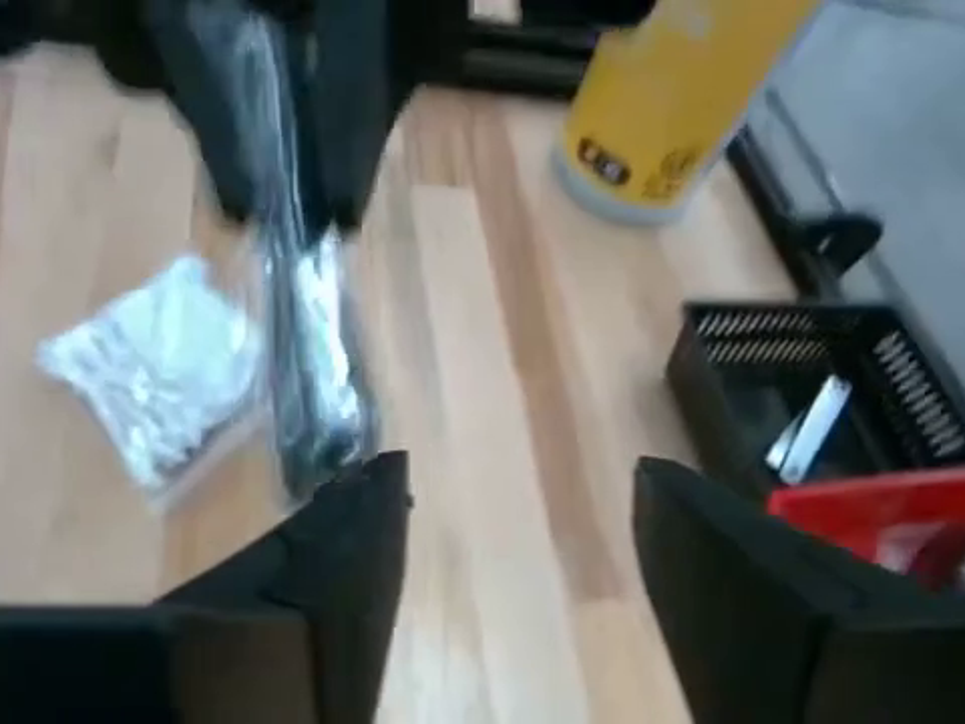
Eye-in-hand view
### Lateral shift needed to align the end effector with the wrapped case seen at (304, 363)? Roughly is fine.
For the wrapped case seen at (304, 363): 3 centimetres left.

